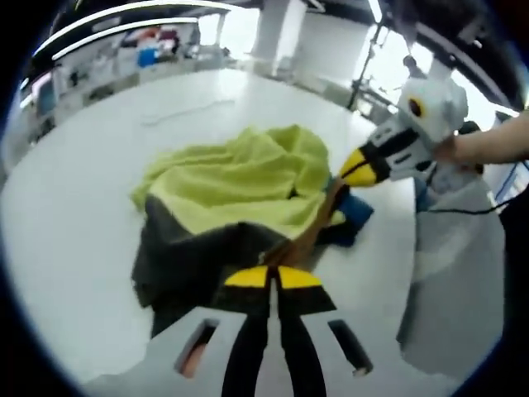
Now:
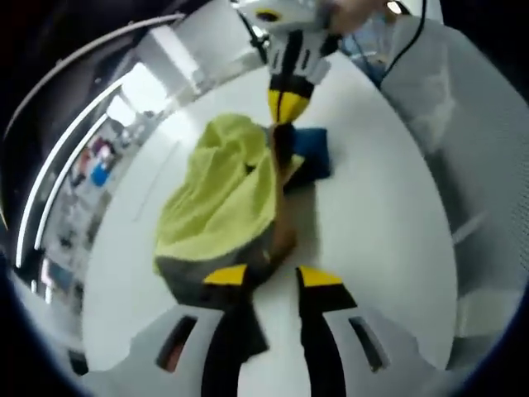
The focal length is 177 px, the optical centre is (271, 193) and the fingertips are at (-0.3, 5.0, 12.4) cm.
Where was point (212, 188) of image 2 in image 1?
[250, 179]
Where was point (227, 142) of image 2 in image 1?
[297, 157]
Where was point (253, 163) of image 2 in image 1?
[301, 192]
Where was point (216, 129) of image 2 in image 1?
[297, 137]
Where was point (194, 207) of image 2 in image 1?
[220, 178]
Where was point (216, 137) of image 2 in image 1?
[289, 142]
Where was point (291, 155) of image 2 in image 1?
[335, 210]
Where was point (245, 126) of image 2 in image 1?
[320, 159]
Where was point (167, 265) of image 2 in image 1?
[158, 212]
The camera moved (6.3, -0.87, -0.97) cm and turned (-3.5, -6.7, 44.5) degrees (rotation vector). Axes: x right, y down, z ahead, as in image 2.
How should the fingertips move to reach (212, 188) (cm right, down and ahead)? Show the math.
In image 1: (250, 179)
Lens distortion: small
With the camera's turn undone = (250, 179) rotated by (3.5, 6.7, -44.5) degrees = (261, 180)
Parallax in x = 261 - 212 = 49 px
Pixels from centre = 261 - 271 = -10 px
Depth = (focal length × move right - pixels from centre × move ahead) / parallax = (177 × 6.3 - (-10) × (-0.97)) / 49 = (1115.1 - 9.7) / 49 = 1105.4 / 49 = 22.6 cm
Right of the camera ≈ -7.8 cm
Down from the camera ≈ -0.8 cm
Offset = (right, down, depth) - fingertips = (-7.8, -0.8, 22.6) - (-0.3, 5.0, 12.4) = (-7.5, -5.8, 10.2) cm
Is that point where the fingertips would close? no
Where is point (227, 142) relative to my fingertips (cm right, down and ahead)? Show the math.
In image 1: (297, 157)
Lens distortion: small
With the camera's turn undone = (297, 157) rotated by (3.5, 6.7, -44.5) degrees = (279, 130)
Parallax in x = 279 - 227 = 52 px
Pixels from centre = 279 - 271 = 8 px
Depth = (focal length × move right - pixels from centre × move ahead) / parallax = (177 × 6.3 - 8 × (-0.97)) / 52 = (1115.1 - (-7.76)) / 52 = 1122.86 / 52 = 21.6 cm
Right of the camera ≈ -5.6 cm
Down from the camera ≈ -6.6 cm
Offset = (right, down, depth) - fingertips = (-5.6, -6.6, 21.6) - (-0.3, 5.0, 12.4) = (-5.3, -11.6, 9.2) cm
Is that point where the fingertips would close? no
